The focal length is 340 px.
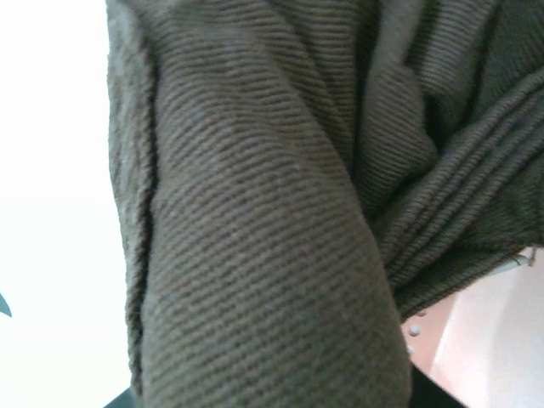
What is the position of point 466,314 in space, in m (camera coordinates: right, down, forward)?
(0.116, 0.067, 0.202)

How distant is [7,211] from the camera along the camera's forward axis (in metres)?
0.208

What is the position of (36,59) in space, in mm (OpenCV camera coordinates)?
(-144, -88, 199)

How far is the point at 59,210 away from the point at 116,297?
0.216 ft

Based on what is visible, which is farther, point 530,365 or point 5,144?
point 5,144

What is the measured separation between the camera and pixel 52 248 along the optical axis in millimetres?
212

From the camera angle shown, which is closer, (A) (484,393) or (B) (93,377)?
(A) (484,393)

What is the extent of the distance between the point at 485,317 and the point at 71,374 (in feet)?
0.865

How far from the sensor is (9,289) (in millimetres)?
213

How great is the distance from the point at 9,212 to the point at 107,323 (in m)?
0.093

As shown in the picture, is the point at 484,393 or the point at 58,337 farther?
the point at 58,337

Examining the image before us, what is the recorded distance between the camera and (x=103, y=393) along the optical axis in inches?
8.80

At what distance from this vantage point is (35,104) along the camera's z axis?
0.663 feet

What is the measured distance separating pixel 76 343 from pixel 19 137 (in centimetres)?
13.7

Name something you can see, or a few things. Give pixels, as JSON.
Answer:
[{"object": "ribbed brown cloth", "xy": [255, 255]}]

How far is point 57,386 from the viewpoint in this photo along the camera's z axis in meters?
0.222

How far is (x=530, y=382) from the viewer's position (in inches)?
6.15

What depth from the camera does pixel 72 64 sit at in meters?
0.200
